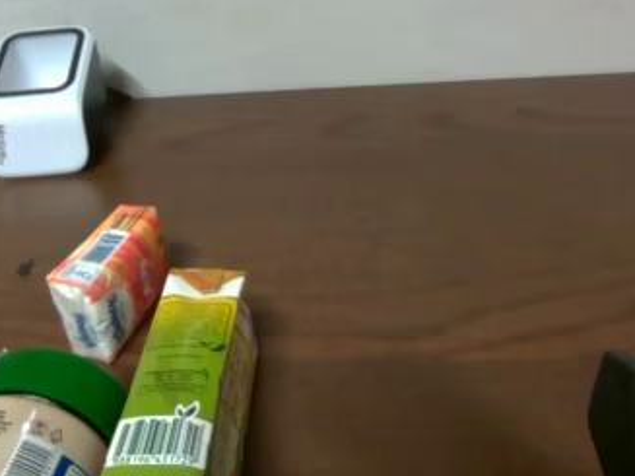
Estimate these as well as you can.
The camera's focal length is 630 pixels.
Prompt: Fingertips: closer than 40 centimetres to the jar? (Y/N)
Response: Y

